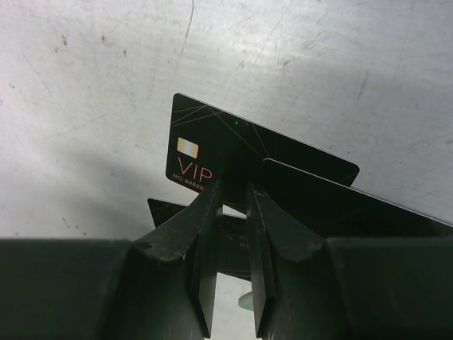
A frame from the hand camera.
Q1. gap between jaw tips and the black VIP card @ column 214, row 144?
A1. about 2.2 cm

